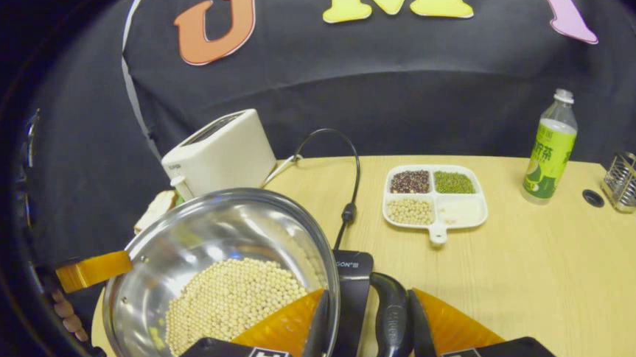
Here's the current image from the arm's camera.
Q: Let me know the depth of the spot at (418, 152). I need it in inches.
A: roughly 23.2 in
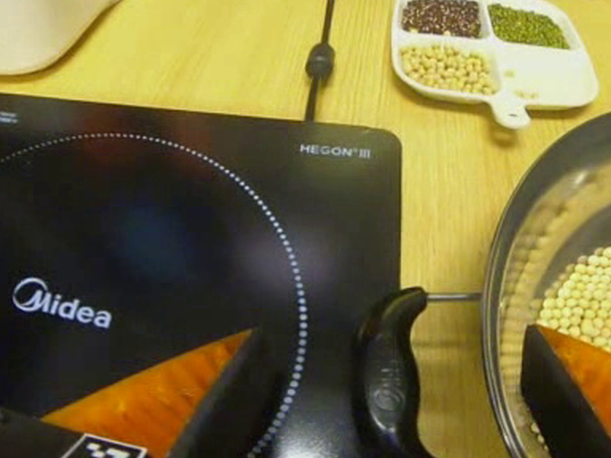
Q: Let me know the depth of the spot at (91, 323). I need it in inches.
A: roughly 7.1 in
